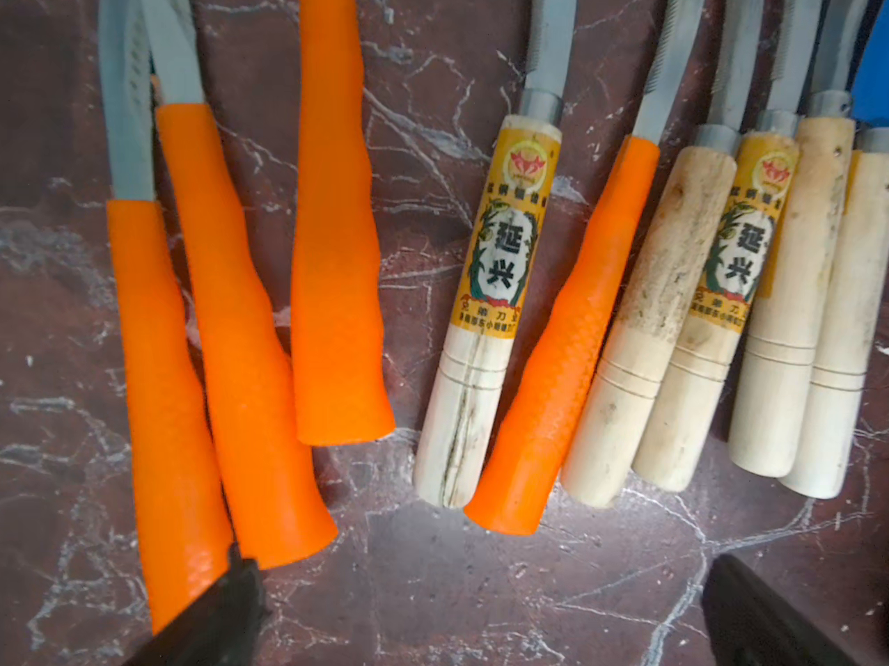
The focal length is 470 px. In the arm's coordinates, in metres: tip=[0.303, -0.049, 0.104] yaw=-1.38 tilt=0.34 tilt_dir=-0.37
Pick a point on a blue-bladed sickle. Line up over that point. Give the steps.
Blue-bladed sickle: at (845, 337)
Where the gripper would land: (447, 429)
Offset right in the picture ~ 0.155 m
Offset up in the picture ~ 0.025 m
Picture right, in the arm's axes = (cos(yaw), sin(yaw)) = (cos(-1.38), sin(-1.38)) = (0.190, -0.982)
Picture up, in the arm's axes = (-sin(yaw), cos(yaw)) = (0.982, 0.190)
Move = offset right * picture right + offset up * picture up = 0.155 * (0.190, -0.982) + 0.025 * (0.982, 0.190) = (0.054, -0.147) m
New position = tip + move = (0.303, -0.049) + (0.054, -0.147) = (0.357, -0.196) m
Distance to move = sqrt(0.054**2 + (-0.147)**2) = 0.157 m
Lined up to begin with (within 0.02 m)? 0.157 >= 0.02, so no
